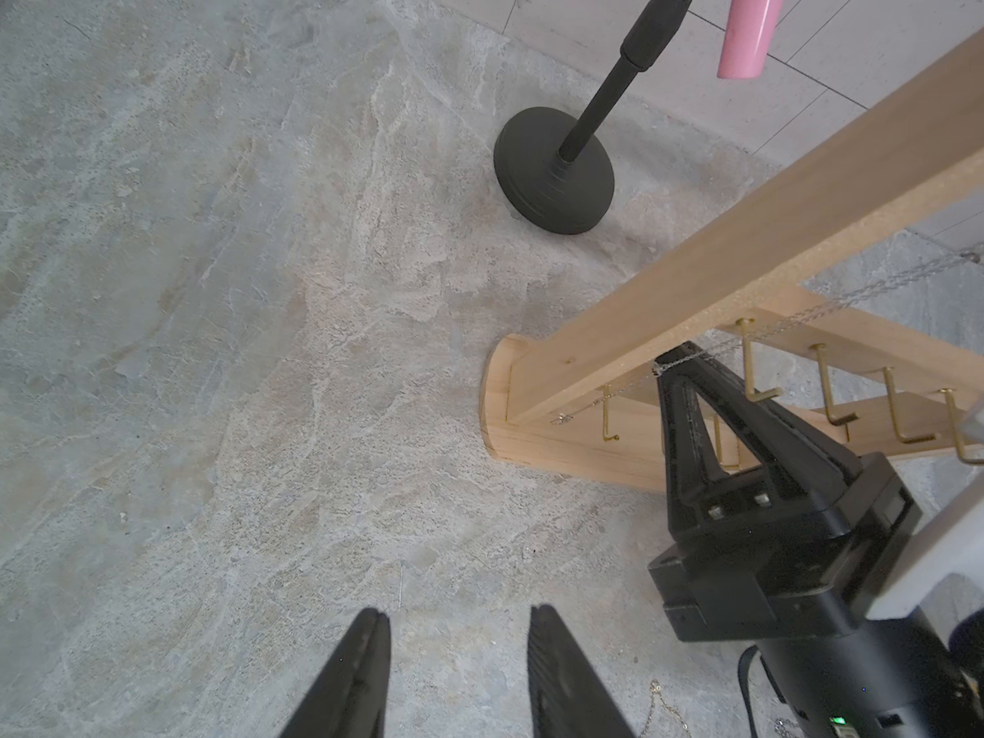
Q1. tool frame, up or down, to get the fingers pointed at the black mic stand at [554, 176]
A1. up

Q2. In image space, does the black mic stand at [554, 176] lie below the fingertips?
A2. no

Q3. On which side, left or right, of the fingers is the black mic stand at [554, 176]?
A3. right

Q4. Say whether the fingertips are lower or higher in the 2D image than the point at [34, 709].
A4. higher

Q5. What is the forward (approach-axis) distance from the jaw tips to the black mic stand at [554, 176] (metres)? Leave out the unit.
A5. 0.339

